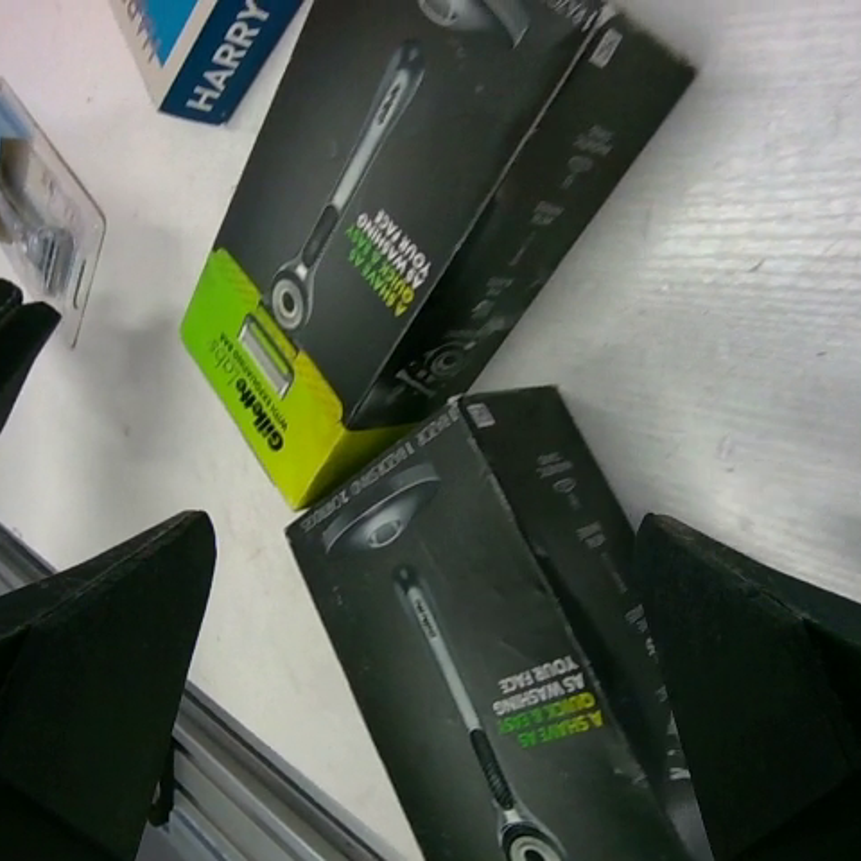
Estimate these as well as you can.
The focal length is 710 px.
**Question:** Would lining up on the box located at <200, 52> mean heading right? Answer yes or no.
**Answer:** No.

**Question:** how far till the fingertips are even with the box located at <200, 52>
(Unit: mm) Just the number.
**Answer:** 231

